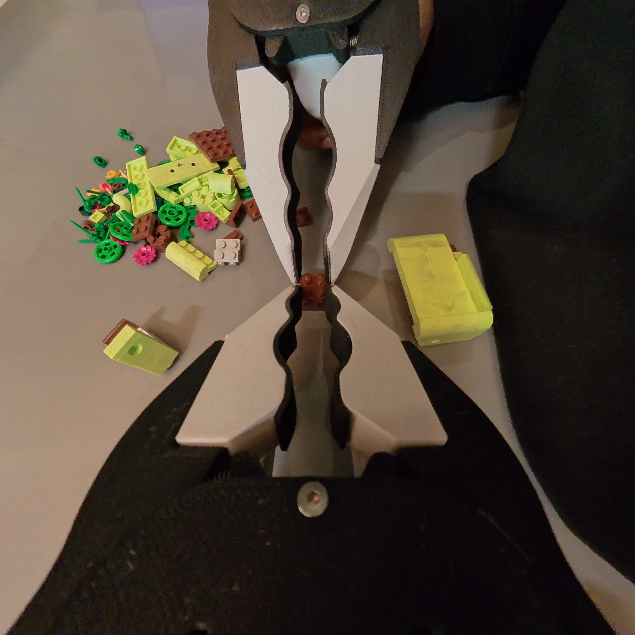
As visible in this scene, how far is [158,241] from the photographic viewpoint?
178 millimetres

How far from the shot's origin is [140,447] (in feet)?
0.204

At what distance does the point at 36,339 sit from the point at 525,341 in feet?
0.947

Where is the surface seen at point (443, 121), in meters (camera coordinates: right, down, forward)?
(0.106, -0.165, 0.225)

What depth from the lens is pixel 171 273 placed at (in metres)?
0.182

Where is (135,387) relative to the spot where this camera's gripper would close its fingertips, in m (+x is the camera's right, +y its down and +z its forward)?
(-0.107, 0.056, 0.004)

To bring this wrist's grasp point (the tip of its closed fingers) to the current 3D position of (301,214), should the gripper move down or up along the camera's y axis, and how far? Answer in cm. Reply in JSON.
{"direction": "up", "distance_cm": 5.8}

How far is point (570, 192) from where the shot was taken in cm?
14.2

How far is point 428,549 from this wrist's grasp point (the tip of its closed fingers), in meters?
0.122

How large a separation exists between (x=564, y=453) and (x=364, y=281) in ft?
0.425

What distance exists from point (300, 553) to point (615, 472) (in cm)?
13.5

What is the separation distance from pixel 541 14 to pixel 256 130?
0.223m

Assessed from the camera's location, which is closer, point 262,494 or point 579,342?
point 262,494

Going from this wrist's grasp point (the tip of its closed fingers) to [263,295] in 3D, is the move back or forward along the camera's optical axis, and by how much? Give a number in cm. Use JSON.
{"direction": "forward", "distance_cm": 2.2}

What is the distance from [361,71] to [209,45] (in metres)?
0.070

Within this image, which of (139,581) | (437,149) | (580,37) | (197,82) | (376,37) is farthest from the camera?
(197,82)

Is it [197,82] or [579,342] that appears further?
[197,82]

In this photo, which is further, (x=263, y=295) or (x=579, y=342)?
(x=263, y=295)

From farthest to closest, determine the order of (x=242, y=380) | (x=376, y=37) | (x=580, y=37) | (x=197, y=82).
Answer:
(x=197, y=82) → (x=580, y=37) → (x=376, y=37) → (x=242, y=380)

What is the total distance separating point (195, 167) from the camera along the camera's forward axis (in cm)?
19.3

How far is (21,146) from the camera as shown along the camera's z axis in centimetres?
22.4

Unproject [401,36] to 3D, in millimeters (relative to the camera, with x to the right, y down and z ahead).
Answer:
(34, -114, 108)

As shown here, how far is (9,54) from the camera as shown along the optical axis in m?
0.267

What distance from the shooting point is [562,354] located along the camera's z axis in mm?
129

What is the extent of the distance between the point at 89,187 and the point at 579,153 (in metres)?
0.321

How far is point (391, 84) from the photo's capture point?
0.114 m

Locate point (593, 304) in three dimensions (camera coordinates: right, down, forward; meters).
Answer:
(0.130, -0.006, 0.126)
